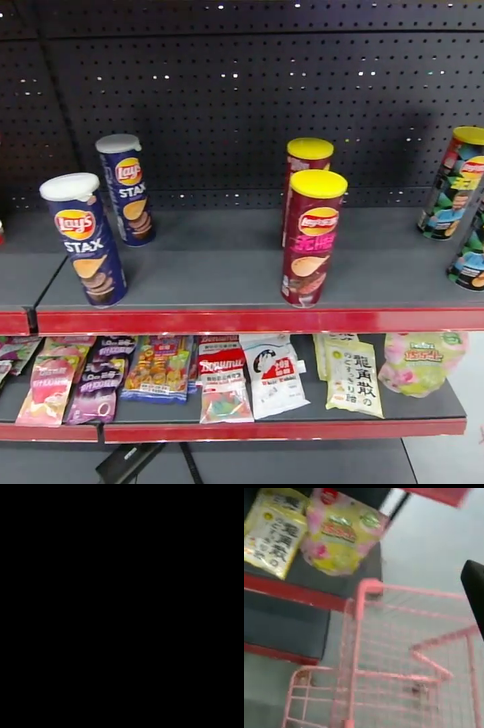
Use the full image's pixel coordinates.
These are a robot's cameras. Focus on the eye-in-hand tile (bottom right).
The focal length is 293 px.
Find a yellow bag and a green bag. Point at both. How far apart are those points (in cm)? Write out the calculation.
Yellow bag: at (274, 536), depth: about 72.1 cm
Green bag: at (339, 532), depth: about 64.3 cm
Offset across the image: about 15.7 cm
Depth offset = 72.1 - 64.3 = 7.8 cm
Straight-line distance = sqrt(offset across the image^2 + depth offset^2) = sqrt(15.7^2 + 7.8^2) = 17.5 cm
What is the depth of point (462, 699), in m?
1.187
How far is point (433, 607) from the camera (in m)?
1.433
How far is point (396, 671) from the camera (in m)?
1.228
